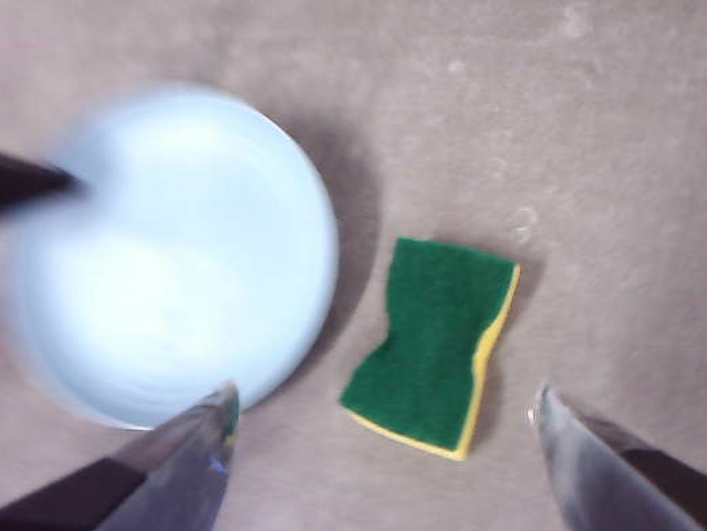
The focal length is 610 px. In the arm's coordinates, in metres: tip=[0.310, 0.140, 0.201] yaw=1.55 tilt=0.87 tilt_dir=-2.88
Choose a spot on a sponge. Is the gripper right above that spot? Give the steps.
Sponge: at (434, 344)
Going straight down, the gripper lands at: (509, 500)
Error right in the picture ≈ -0.026 m
Error up in the picture ≈ 0.070 m
Picture right, in the arm's axes = (cos(yaw), sin(yaw)) = (cos(1.55), sin(1.55)) = (0.021, 1.000)
Picture up, in the arm's axes = (-sin(yaw), cos(yaw)) = (-1.000, 0.021)
Move = error right × picture right + error up × picture up = -0.026 × (0.021, 1.000) + 0.070 × (-1.000, 0.021) = (-0.071, -0.025) m
Target = tip + move = (0.310, 0.140) + (-0.071, -0.025) = (0.239, 0.115) m
Distance to move = √((-0.071)² + (-0.025)²) = 0.075 m
Lined up (within 0.02 m)? 0.075 ≥ 0.02, so no
